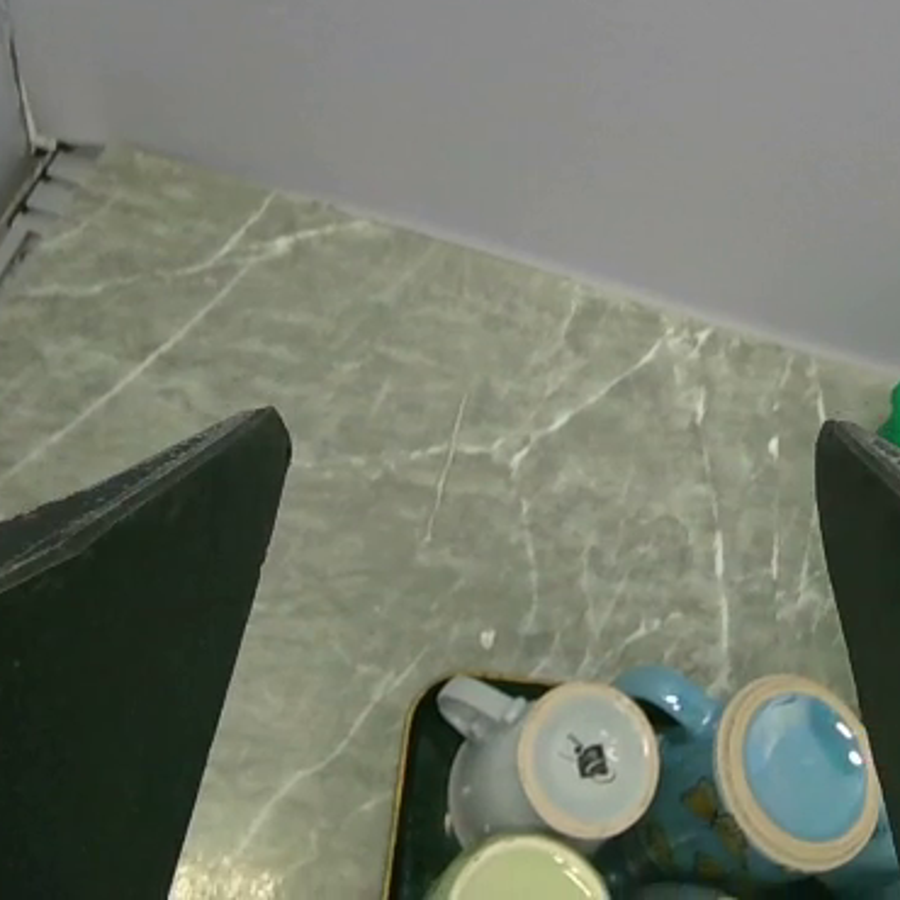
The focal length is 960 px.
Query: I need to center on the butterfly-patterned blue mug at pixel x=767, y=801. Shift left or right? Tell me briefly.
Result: Easy: right.
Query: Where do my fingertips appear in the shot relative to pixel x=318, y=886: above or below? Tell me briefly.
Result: The fingertips appear above pixel x=318, y=886 in the shot.
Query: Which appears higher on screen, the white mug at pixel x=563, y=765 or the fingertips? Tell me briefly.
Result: The fingertips are higher in the photo.
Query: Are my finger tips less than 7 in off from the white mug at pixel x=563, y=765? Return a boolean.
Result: False
